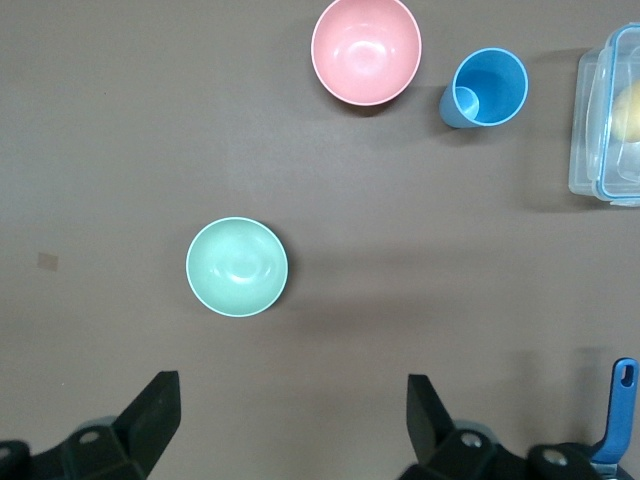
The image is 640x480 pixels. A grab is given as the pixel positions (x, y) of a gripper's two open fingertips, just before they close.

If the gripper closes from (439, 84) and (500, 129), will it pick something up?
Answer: Yes

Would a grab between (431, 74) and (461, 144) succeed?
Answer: No

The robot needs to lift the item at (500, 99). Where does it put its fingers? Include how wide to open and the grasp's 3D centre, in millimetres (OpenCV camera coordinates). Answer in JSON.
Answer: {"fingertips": [[449, 73], [484, 132]], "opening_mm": 90, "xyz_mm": [189, -182, 504]}

